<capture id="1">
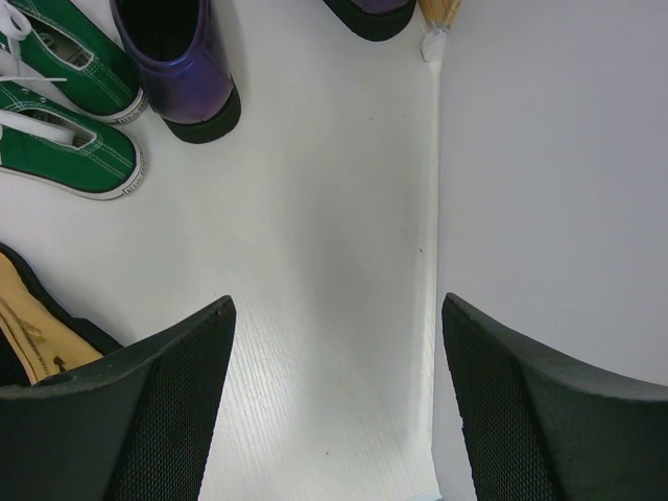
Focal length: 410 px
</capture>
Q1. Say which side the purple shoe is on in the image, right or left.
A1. left

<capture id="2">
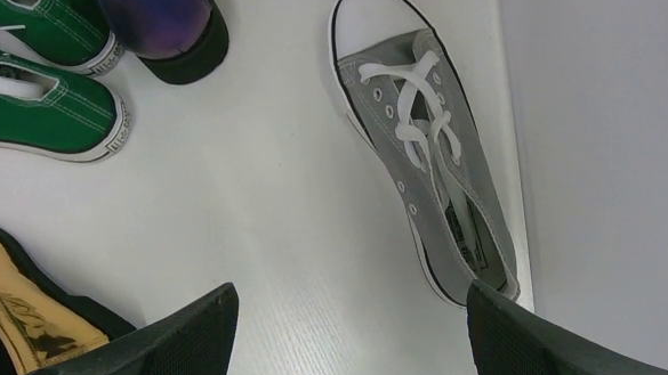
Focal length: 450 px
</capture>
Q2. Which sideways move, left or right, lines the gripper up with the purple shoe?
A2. left

